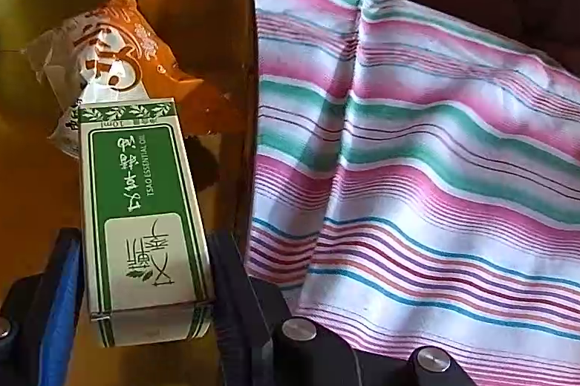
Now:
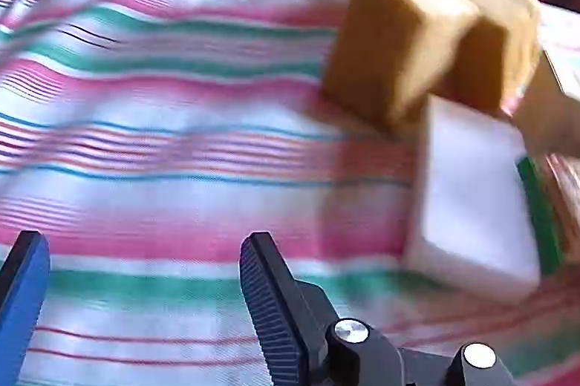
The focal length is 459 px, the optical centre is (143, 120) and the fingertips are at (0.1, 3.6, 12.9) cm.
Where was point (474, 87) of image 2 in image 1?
out of view
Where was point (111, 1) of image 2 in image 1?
[460, 100]
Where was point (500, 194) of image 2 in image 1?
out of view
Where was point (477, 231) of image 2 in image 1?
out of view
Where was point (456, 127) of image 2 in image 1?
out of view
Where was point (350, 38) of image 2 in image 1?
out of view
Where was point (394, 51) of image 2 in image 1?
out of view
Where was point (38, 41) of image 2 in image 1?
[418, 143]
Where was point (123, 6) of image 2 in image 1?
[470, 108]
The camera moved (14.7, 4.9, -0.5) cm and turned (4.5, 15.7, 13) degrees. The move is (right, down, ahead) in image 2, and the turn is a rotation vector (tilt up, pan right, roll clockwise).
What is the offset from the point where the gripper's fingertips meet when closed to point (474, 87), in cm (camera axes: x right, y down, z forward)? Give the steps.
Same point in image 1: out of view, so can't triangulate
Estimated depth ≈ 22.0 cm
Right of the camera ≈ 19.7 cm
Down from the camera ≈ -2.0 cm
From the fingertips = (right, down, depth) - fingertips = (19.7, -2.0, 22.0) - (0.1, 3.6, 12.9) = (19.6, -5.6, 9.1) cm
Would the fingertips close on that exact spot? no
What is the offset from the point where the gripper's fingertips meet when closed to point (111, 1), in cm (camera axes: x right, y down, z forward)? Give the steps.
Same point in image 1: (460, 100)
Lens distortion: too large to triangulate
Estimated depth ≈ 29.5 cm
Right of the camera ≈ -2.1 cm
Down from the camera ≈ -7.9 cm
From the fingertips = (right, down, depth) - fingertips = (-2.1, -7.9, 29.5) - (0.1, 3.6, 12.9) = (-2.2, -11.5, 16.6) cm
Would the fingertips close on that exact spot? no
